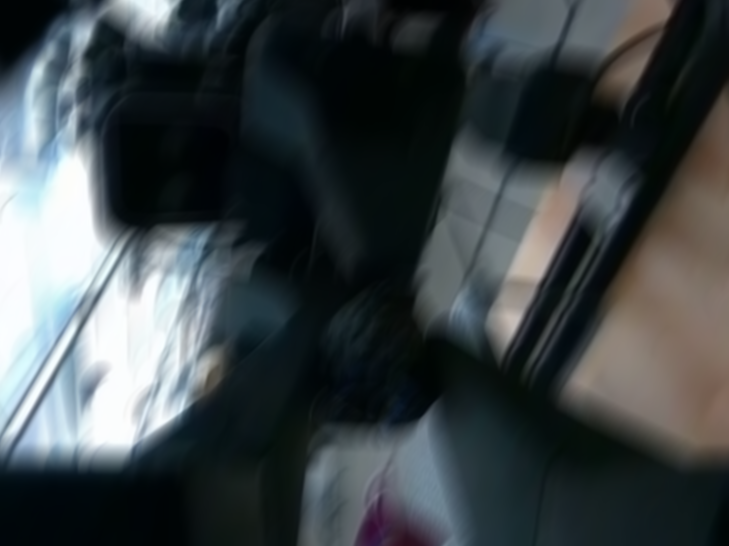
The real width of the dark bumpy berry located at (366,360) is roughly 19 mm.
